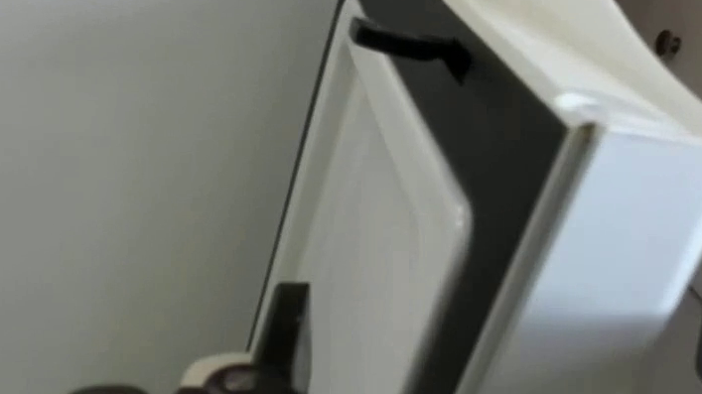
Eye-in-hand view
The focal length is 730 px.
the depth at point <96, 162>?
1) 16.8 inches 2) 34.2 inches
1)
How far is point <190, 4> from where the picture was taken?
1) 2.3 inches 2) 4.3 inches 3) 8.1 inches 4) 15.3 inches
4)
Point <233, 274> closer than point <223, 62>?
1) Yes 2) No
2)
